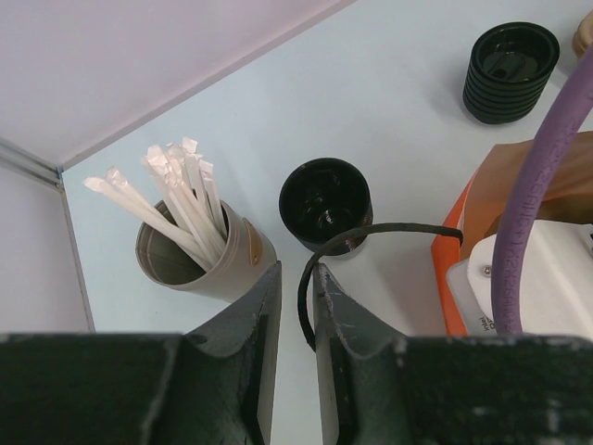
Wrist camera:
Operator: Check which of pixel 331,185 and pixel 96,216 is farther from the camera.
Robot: pixel 96,216
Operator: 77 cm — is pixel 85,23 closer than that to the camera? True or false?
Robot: true
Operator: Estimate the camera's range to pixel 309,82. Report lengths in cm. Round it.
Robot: 57
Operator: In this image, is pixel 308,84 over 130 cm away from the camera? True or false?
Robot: false
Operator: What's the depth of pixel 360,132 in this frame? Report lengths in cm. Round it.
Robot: 52
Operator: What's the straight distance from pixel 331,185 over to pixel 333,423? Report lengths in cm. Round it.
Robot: 33
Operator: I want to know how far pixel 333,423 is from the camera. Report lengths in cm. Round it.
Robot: 7
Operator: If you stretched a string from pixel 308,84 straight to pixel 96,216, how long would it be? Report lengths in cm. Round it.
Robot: 41
